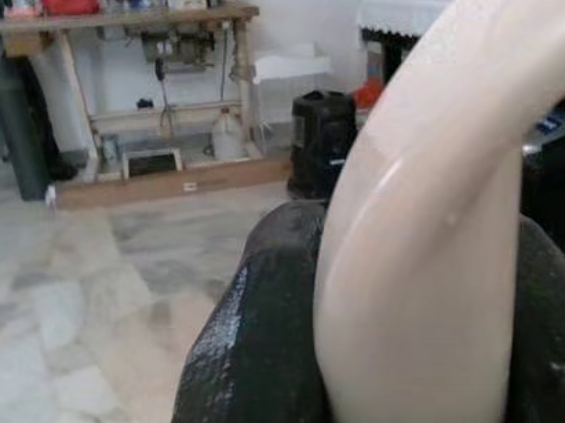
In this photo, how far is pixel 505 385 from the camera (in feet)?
0.20

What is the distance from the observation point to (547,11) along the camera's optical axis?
5.8cm

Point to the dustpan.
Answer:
[462, 163]

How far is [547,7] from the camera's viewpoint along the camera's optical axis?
58 mm

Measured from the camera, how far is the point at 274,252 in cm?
6.9

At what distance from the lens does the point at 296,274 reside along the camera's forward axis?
6.6cm

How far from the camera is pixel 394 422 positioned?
58mm

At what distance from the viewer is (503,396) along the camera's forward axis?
6.0 centimetres

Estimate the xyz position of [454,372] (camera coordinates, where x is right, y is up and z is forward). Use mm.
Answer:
(18, -17, 56)

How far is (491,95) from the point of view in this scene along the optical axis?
0.195ft

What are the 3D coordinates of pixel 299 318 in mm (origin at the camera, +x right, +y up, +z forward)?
(2, -12, 62)
